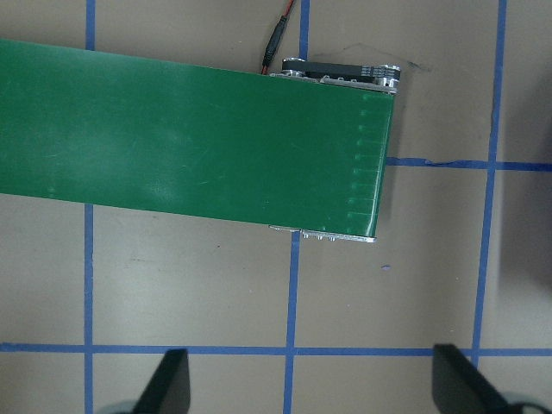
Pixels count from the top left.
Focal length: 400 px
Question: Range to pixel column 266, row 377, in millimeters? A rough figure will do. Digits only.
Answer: 503

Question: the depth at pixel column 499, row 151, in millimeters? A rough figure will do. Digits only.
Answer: 496

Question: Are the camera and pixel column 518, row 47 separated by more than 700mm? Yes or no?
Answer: No

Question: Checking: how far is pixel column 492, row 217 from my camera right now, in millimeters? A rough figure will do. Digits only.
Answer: 503

